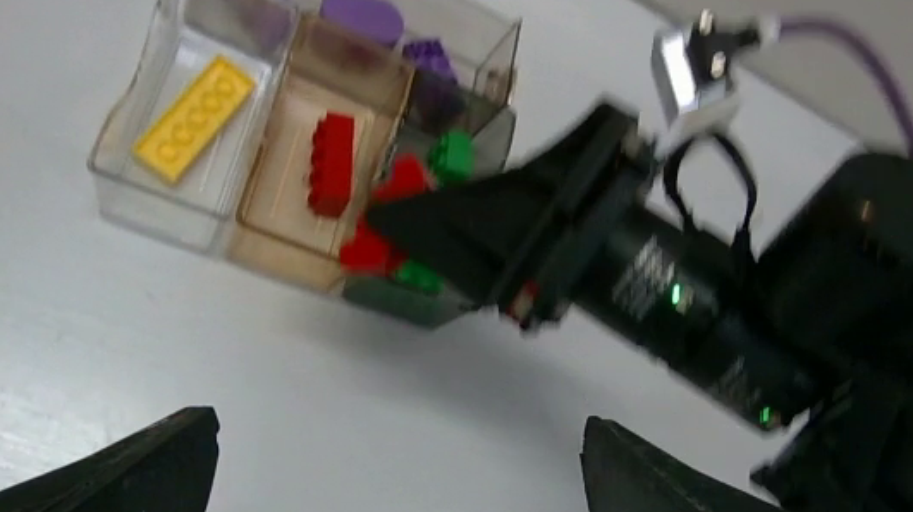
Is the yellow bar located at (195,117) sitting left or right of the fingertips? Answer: left
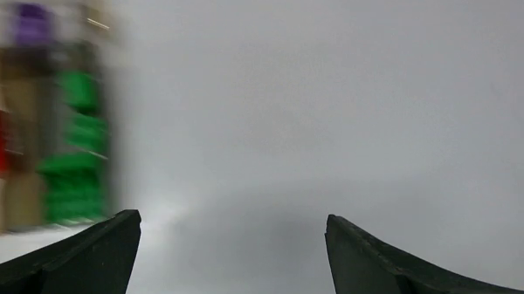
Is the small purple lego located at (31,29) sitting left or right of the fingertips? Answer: left
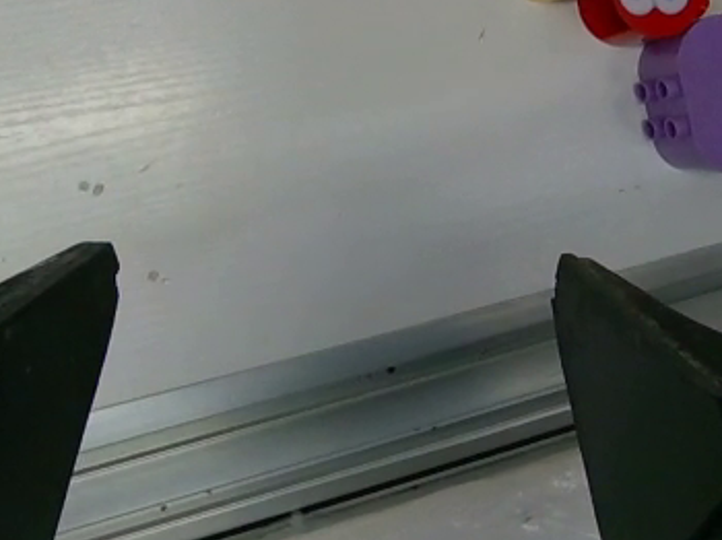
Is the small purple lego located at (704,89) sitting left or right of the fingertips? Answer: right
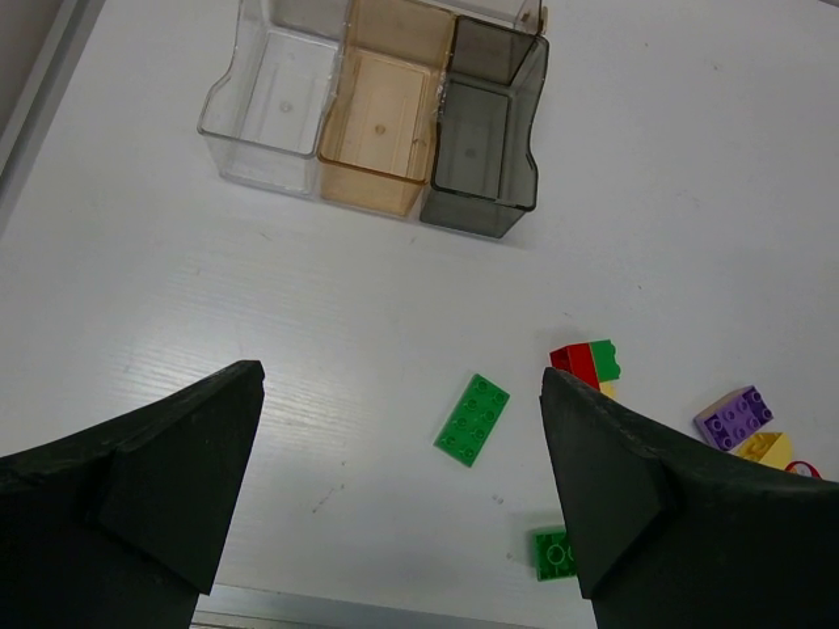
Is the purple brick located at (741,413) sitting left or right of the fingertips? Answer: right
